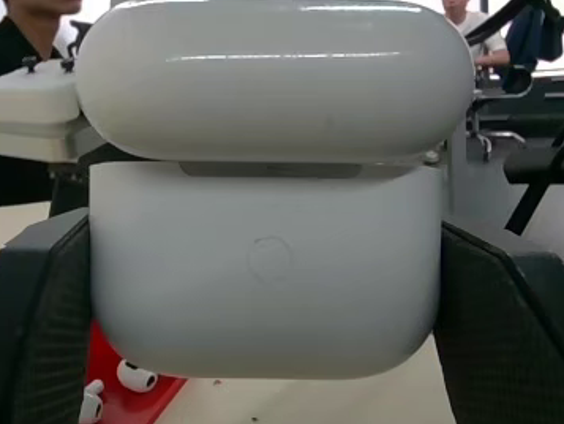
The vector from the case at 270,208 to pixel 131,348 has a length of 0.028 m.
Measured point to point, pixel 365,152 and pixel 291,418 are 0.242 m apart.
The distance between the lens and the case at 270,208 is 0.085 m.
